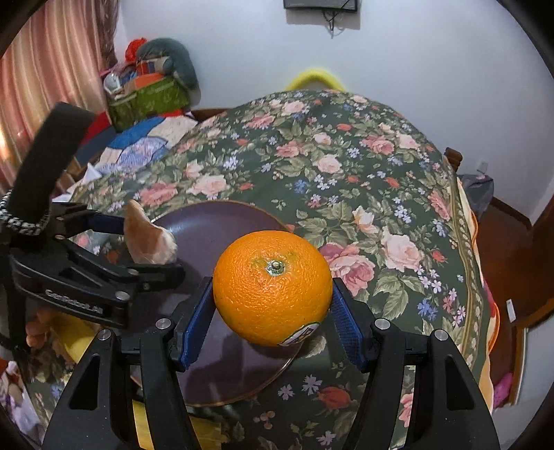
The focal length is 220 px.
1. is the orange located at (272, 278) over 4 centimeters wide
Yes
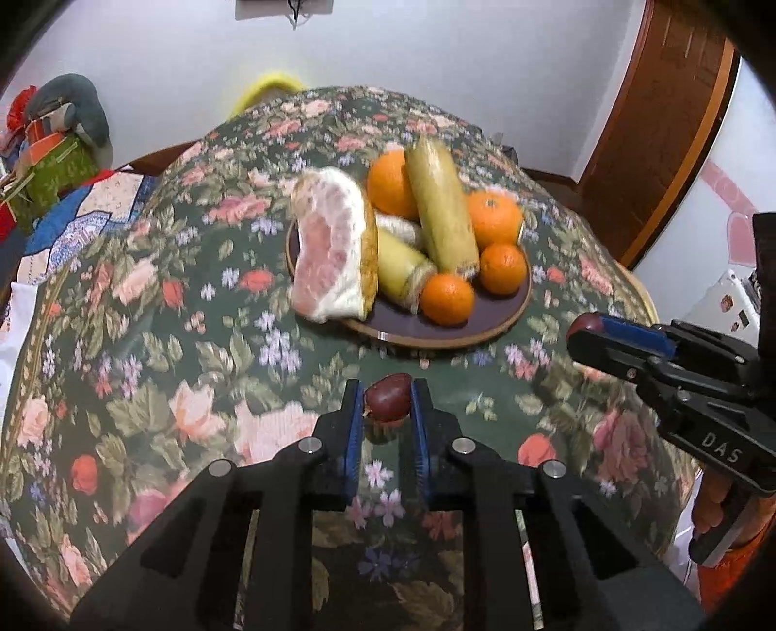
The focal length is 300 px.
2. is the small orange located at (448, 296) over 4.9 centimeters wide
No
